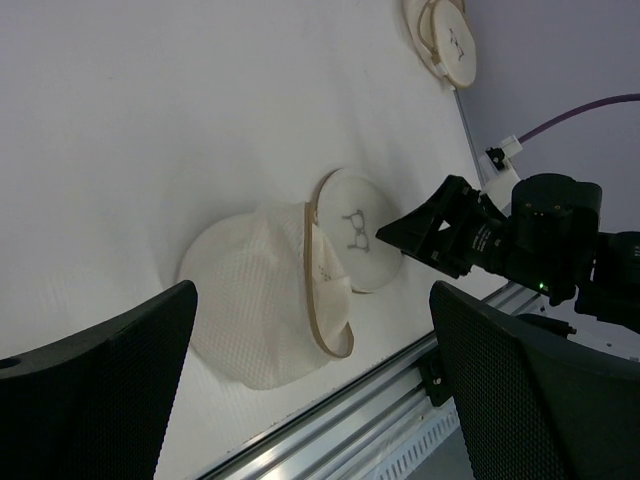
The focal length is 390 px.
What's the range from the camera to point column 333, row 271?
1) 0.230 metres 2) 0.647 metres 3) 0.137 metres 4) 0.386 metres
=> 4
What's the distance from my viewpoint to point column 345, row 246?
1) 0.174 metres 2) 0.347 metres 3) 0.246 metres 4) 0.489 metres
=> 4
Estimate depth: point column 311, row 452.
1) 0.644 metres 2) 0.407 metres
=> 2
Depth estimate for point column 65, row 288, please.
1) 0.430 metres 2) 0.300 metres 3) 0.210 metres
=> 2
